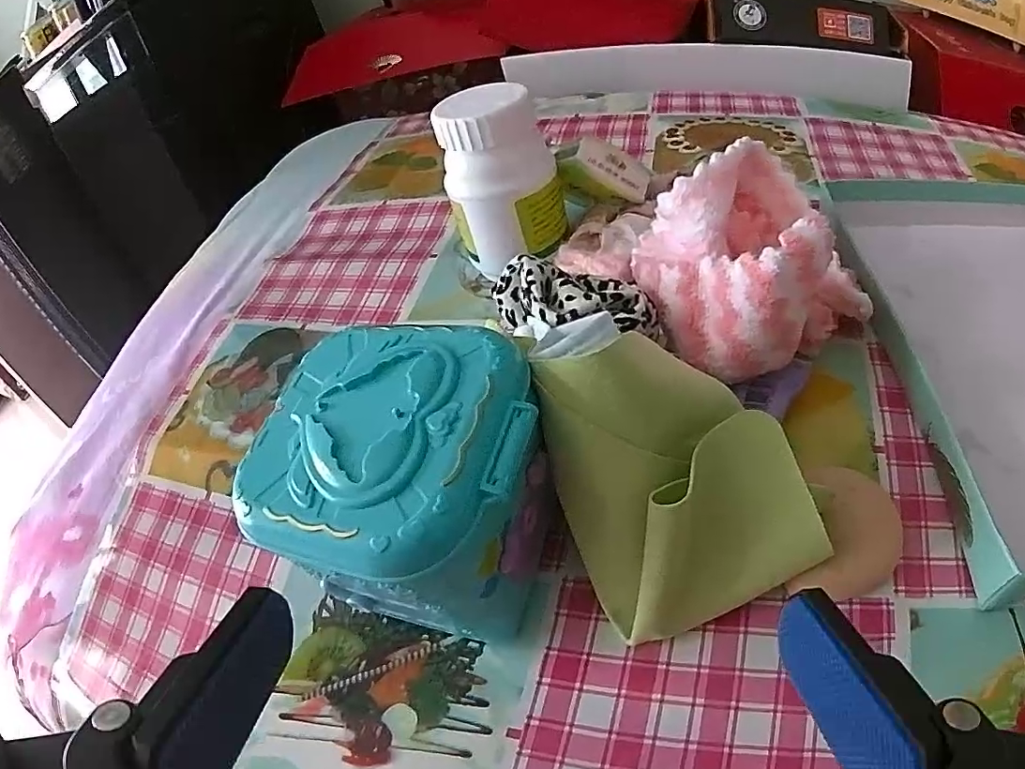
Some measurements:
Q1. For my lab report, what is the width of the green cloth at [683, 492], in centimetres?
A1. It measures about 7 centimetres.

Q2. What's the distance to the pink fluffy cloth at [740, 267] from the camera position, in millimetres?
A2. It's about 177 millimetres away.

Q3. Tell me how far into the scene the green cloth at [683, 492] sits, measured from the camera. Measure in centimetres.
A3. It's about 16 centimetres away.

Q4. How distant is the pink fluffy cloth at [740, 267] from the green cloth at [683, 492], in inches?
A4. Estimated: 3 inches.

